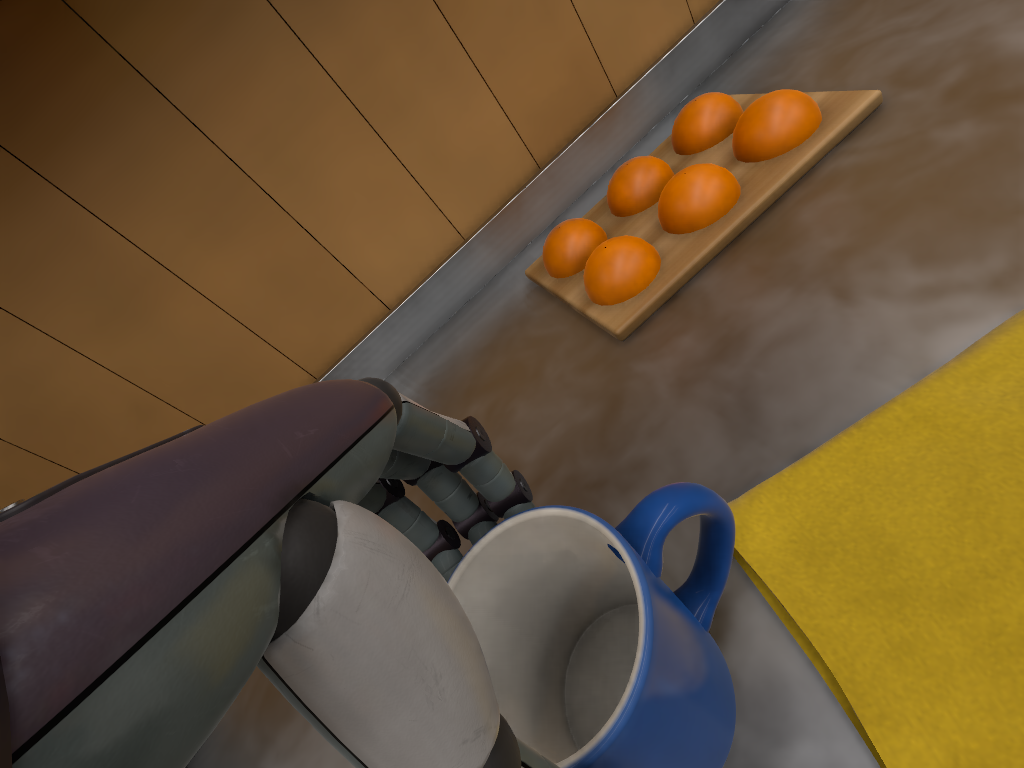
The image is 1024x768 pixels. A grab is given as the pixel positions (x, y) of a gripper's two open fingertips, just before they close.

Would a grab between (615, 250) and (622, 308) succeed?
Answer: Yes

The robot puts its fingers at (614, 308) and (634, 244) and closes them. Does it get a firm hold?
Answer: Yes

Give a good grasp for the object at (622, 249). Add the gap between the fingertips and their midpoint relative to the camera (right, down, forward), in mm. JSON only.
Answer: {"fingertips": [[578, 291], [662, 243]], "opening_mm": 86, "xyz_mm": [99, -107, 457]}

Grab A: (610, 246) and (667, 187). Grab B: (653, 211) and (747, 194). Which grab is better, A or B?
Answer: B

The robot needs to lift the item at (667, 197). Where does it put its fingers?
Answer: [[651, 222], [747, 186]]

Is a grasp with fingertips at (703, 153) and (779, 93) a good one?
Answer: No

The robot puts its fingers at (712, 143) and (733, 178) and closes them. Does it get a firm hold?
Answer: No

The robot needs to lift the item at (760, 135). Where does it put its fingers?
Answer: [[725, 146], [828, 118]]

